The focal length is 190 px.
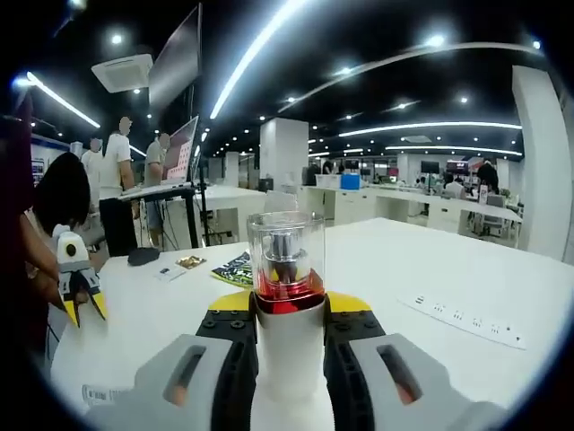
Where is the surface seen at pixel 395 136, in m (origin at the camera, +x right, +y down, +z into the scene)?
(3.248, -2.282, 4.904)

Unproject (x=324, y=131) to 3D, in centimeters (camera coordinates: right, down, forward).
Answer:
(98.4, -233.7, 520.6)

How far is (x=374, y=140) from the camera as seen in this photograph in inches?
202.79

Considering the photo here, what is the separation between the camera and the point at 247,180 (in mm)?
5277

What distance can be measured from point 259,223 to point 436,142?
665.0 cm

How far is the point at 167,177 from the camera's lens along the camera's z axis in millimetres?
681

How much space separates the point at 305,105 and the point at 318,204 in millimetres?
2416

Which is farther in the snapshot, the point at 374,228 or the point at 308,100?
the point at 308,100

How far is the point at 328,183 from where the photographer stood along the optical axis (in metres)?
3.229

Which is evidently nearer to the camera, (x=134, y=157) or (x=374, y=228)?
(x=374, y=228)

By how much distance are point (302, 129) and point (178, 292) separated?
5072mm

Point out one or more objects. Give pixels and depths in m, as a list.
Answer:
- white table (430, 270): 0.339 m

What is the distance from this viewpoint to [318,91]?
311.2 cm

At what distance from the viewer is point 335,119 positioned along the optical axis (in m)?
4.715

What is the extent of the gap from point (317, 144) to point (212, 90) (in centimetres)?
341.6

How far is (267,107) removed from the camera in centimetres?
407.8

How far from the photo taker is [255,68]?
98.05 inches

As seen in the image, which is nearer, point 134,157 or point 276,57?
point 276,57
